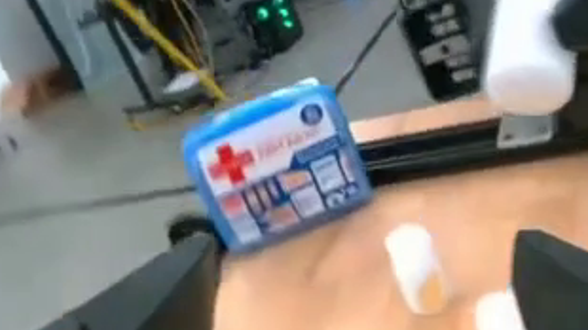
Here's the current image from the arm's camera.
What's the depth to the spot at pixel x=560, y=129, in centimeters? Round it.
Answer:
Looks like 57cm.
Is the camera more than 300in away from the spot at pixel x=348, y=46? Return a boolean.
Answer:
False
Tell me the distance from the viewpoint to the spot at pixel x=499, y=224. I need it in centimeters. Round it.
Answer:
51cm or so.
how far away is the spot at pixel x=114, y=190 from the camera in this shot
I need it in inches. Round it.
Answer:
That's 143in.
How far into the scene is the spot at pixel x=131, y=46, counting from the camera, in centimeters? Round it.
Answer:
452cm, roughly.
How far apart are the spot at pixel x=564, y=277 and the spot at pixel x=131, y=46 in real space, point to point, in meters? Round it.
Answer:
That's roughly 4.69m.
